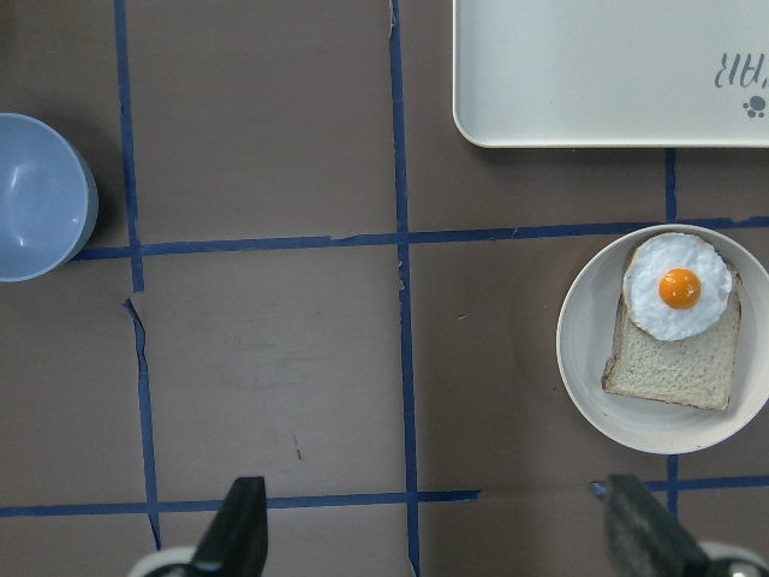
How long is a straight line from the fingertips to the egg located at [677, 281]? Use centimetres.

About 38.8 centimetres

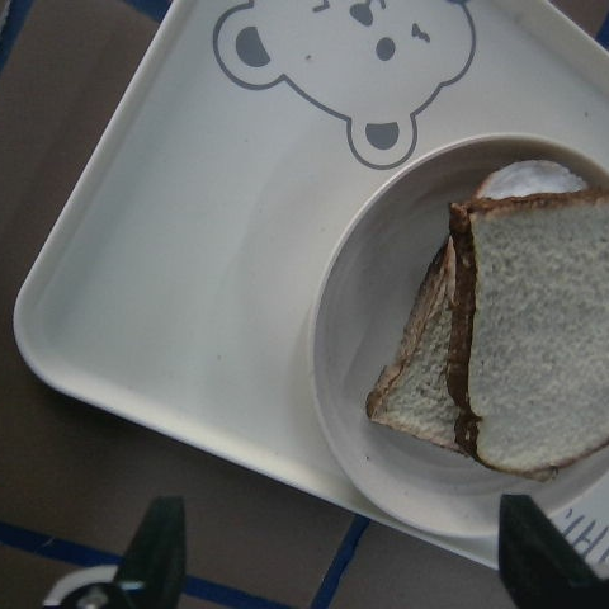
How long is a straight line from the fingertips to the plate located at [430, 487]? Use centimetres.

About 17.1 centimetres

